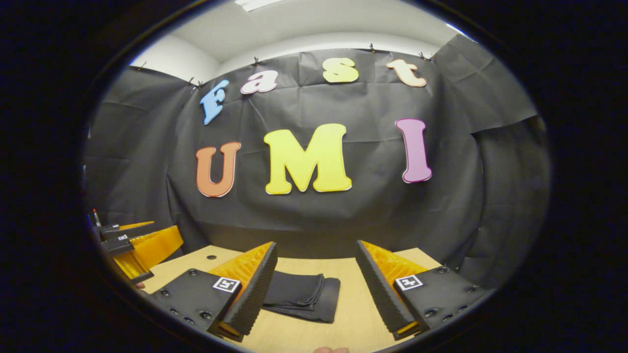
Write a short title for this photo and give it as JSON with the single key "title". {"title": "Gripper Over a Table Facing Colourful Letters"}
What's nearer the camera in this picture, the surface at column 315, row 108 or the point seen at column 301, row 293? The point seen at column 301, row 293.
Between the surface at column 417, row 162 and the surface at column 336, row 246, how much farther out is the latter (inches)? 4.1 inches.
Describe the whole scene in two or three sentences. A wide fisheye view shows a light wooden table with a folded dark cloth on it, between two black and orange gripper fingers. Behind the table hangs a black backdrop with large colourful letters on it, and another black and orange device is visible at the left.
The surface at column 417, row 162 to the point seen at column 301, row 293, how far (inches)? 29.5 inches.
